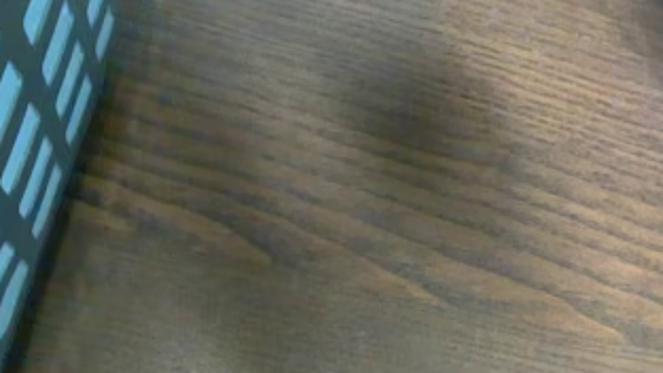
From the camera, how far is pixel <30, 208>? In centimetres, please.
23.1 centimetres

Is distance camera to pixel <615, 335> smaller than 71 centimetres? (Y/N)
Y

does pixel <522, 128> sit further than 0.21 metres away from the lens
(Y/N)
Y

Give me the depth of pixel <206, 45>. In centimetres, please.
33.6 centimetres

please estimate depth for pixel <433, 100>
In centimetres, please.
33.5 centimetres

